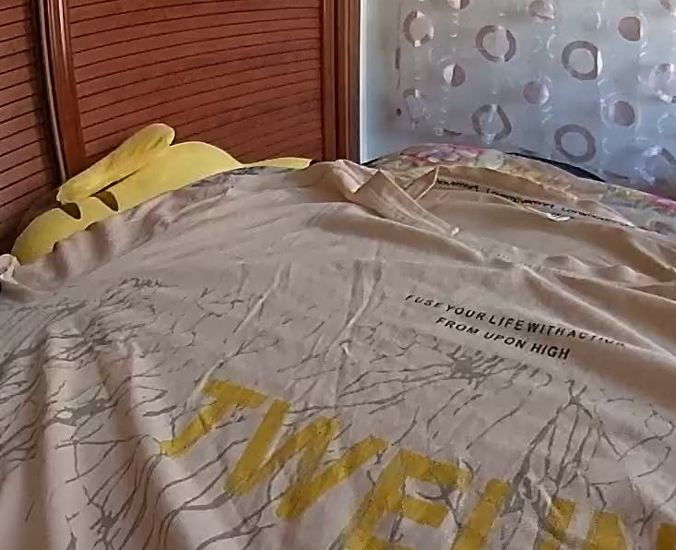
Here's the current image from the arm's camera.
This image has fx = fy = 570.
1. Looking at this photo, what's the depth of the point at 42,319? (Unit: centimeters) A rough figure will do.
About 30cm
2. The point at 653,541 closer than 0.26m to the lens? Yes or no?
Yes
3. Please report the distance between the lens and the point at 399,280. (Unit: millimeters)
About 298mm
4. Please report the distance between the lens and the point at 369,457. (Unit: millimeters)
About 191mm
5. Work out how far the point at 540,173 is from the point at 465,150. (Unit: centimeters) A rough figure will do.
About 20cm
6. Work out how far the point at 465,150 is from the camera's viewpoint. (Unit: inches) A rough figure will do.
About 56in
